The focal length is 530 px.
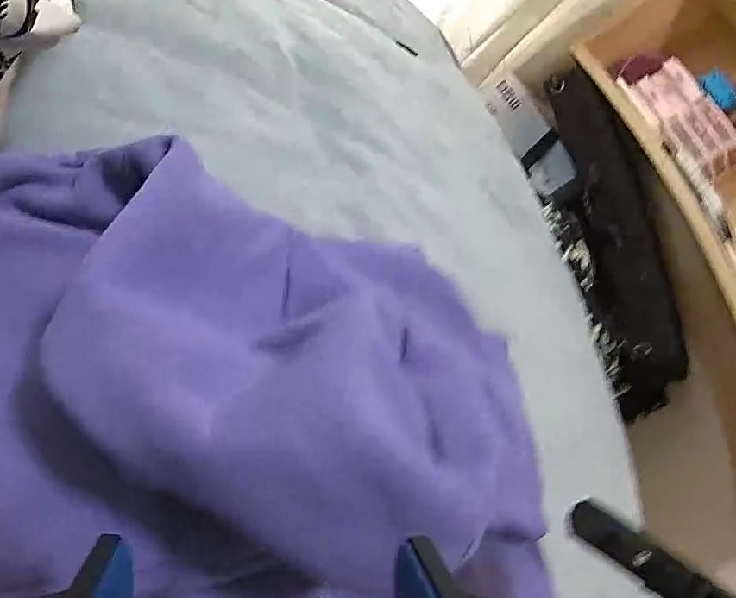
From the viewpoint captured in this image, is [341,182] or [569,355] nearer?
[341,182]

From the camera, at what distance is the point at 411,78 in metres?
0.745

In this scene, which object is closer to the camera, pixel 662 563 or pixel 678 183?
pixel 662 563

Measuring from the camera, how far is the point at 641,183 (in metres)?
1.172

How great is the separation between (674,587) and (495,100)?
1.388 m

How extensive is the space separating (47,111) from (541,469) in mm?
482

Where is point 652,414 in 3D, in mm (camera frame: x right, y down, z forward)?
(735, 245, 1198)

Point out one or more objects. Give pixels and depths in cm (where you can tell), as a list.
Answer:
- black bag (614, 242): 109.5 cm
- purple hoodie (0, 380)
- pale blue bed (278, 53): 49.9 cm

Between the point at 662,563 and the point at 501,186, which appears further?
the point at 501,186

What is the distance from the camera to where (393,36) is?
0.813 meters

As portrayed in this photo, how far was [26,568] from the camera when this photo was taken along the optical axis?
0.131m

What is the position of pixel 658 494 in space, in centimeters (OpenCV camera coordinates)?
(75.5, 43.1, 113.6)

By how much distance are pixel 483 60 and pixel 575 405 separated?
107.2cm

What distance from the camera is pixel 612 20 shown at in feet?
3.817

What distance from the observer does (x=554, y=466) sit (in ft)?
1.589

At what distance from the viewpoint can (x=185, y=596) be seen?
0.175 metres

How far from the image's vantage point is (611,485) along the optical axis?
0.583m

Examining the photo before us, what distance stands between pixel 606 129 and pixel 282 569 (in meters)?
1.225
